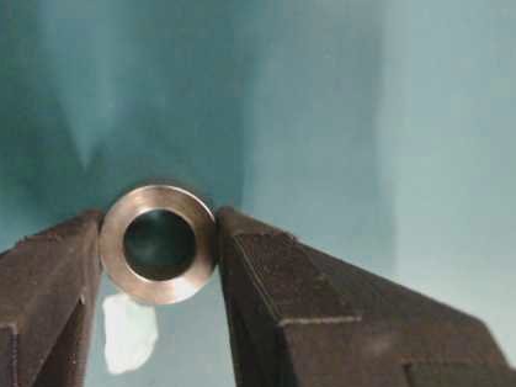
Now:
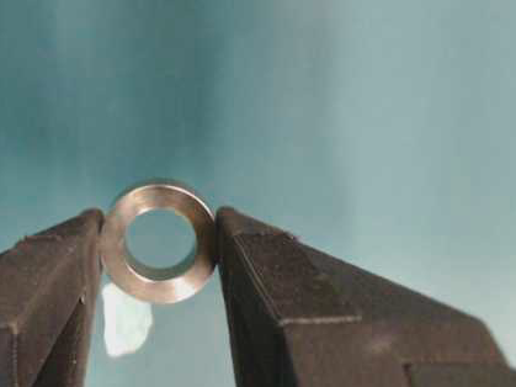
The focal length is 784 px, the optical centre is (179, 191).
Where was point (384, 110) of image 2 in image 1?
[427, 120]
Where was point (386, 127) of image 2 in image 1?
[427, 139]
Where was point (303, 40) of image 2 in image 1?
[337, 41]
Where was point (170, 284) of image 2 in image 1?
moved
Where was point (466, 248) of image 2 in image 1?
[510, 270]
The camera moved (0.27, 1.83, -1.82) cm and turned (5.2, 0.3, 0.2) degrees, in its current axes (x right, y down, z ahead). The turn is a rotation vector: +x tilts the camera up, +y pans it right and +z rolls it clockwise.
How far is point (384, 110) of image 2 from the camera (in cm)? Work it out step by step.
In image 1: (427, 120)
Lens distortion: small
Corrected for the turn = (427, 120) rotated by (-5.2, -0.3, -0.2) degrees = (421, 191)
Parallax in y = 191 − 110 = 81 px
Pixels from centre = 191 − 191 = 0 px
Depth = (focal length × move down − pixels from centre × move ahead) ÷ parallax = (784 × 1.83 − 0 × (-1.82)) ÷ 81 = (1434.72 − 0) ÷ 81 = 1434.72 ÷ 81 = 17.7 cm
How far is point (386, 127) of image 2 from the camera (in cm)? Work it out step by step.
In image 1: (427, 139)
Lens distortion: small
Corrected for the turn = (427, 139) rotated by (-5.2, -0.3, -0.2) degrees = (422, 209)
Parallax in y = 209 − 127 = 82 px
Pixels from centre = 209 − 191 = 18 px
Depth = (focal length × move down − pixels from centre × move ahead) ÷ parallax = (784 × 1.83 − 18 × (-1.82)) ÷ 82 = (1434.72 − (-32.76)) ÷ 82 = 1467.48 ÷ 82 = 17.9 cm
